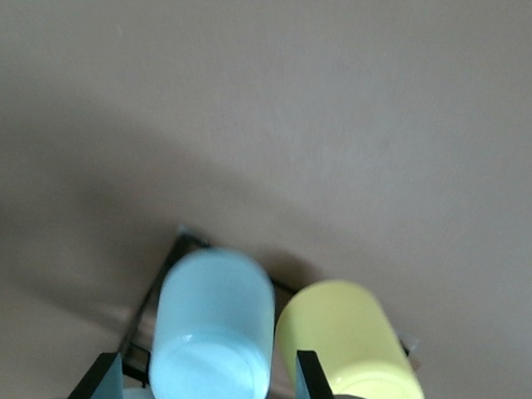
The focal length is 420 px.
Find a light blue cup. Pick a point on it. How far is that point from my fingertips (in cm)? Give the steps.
Where the fingertips would meet: at (209, 368), depth ≈ 16.4 cm
Light blue cup: at (209, 372), depth ≈ 19.7 cm
Forward = object depth − fingertip depth = 19.7 − 16.4 = 3.3 cm
Right of the fingertips ≈ -0.2 cm
Down from the fingertips ≈ 1.4 cm
Total distance = √(forward² + right² + down²) = √(3.3² + (-0.2)² + 1.4²) = 3.6 cm
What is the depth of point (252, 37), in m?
0.322
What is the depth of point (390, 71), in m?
0.334
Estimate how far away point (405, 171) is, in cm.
35.1
